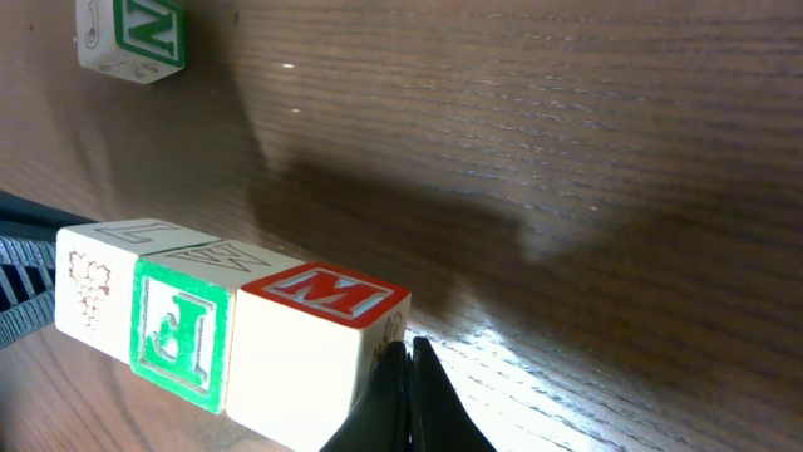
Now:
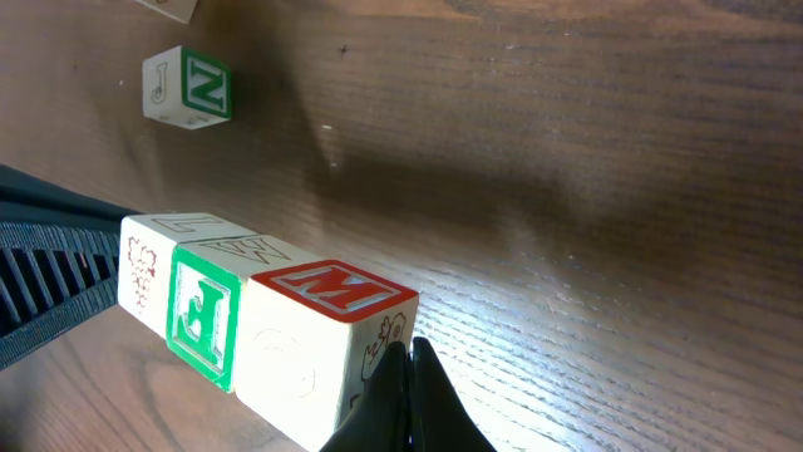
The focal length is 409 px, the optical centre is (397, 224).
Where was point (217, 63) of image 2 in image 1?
[164, 1]
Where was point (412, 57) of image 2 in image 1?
out of view
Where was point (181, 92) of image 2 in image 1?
[114, 30]
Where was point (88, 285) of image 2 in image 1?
moved
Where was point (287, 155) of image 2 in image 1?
[244, 103]
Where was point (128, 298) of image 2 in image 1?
moved
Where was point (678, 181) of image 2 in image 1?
[750, 89]
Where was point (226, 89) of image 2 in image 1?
[177, 33]
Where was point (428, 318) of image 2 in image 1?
hidden
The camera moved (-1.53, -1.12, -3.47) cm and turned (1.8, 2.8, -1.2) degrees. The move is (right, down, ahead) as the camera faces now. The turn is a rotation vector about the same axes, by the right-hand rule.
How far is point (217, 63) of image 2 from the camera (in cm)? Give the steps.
Match in image 1: (164, 1)
Lens distortion: small
Corrected for the turn = (164, 1) rotated by (-1.8, -2.8, 1.2) degrees = (146, 6)
Parallax in x = 146 - 217 = -71 px
Pixels from centre = 146 - 397 = -251 px
Depth = (focal length * move right - pixels from centre * move ahead) / parallax = (409 * (-1.53) - (-251) * (-3.47)) / (-71) = (-625.77 - 870.97) / (-71) = -1496.74 / (-71) = 21.1 cm
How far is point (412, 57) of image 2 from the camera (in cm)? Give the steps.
Match in image 1: out of view, so can't triangulate
Depth by eye: about 16.7 cm
